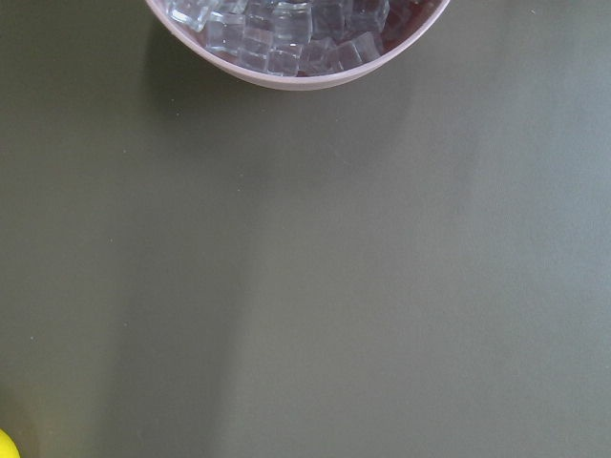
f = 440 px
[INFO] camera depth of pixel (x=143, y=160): 33.5 centimeters
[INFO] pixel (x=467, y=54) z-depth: 33.9 centimeters
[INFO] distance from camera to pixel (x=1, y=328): 33.2 centimeters
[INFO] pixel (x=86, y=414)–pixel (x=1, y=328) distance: 9.1 centimeters
